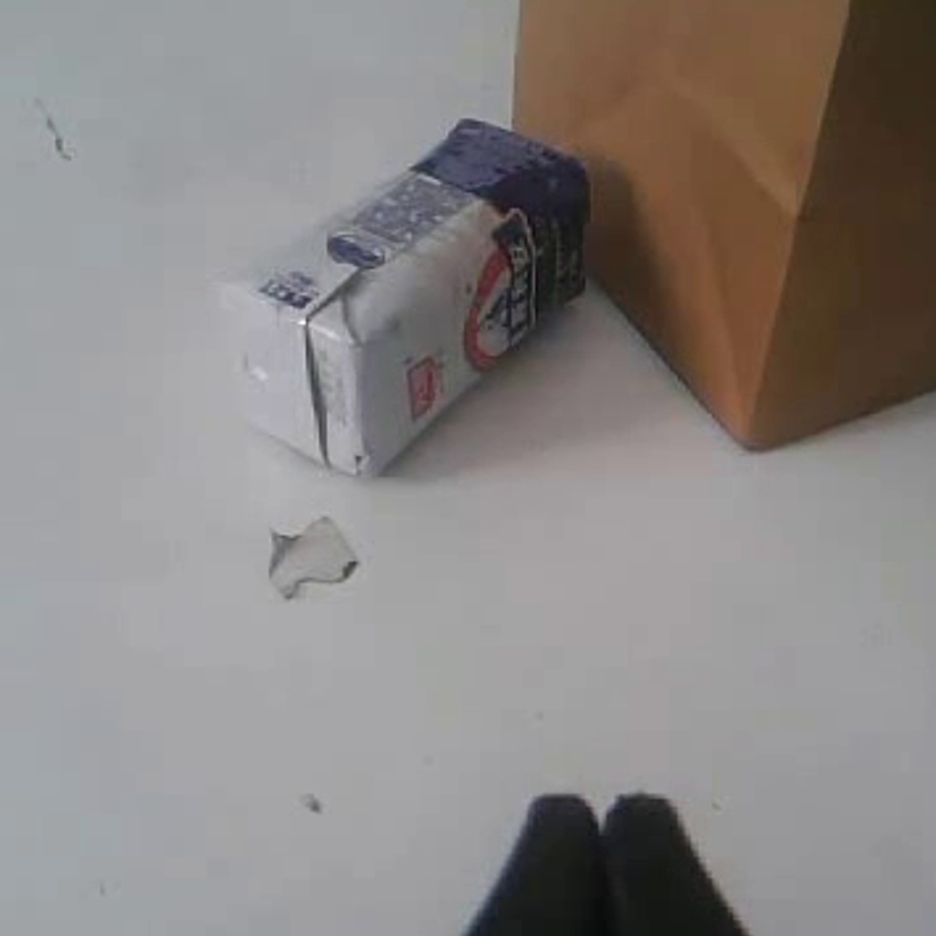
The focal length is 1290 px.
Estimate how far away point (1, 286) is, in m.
0.38
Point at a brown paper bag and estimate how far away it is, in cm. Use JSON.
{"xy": [929, 183], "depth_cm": 30.2}
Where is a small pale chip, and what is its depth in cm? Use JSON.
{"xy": [312, 557], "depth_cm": 30.9}
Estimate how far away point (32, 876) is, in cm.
24.6
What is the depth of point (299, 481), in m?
0.33
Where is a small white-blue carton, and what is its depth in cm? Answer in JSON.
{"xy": [412, 328], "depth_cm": 30.9}
